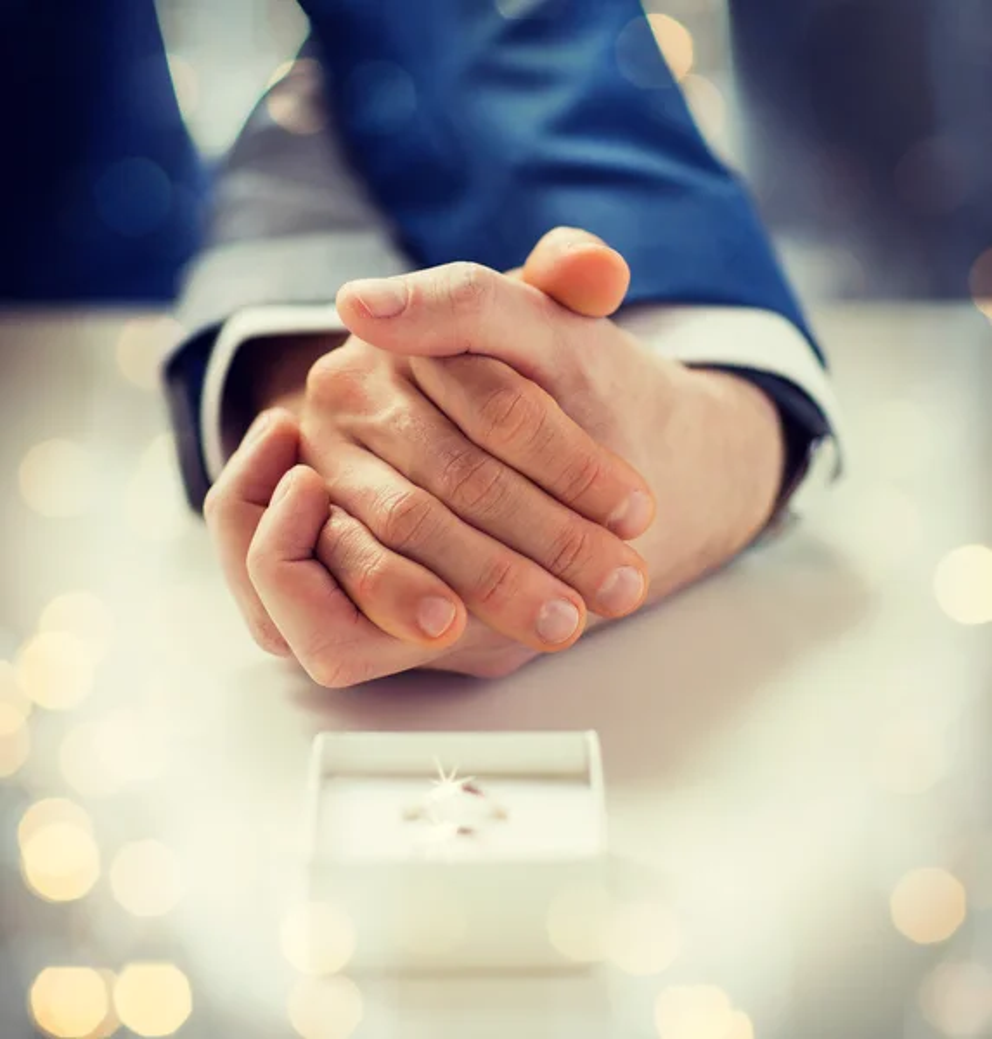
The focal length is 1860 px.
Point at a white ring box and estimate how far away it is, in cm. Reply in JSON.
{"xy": [456, 844], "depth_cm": 40.0}
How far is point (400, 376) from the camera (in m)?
0.480
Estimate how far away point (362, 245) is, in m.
0.583
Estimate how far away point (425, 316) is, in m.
0.449
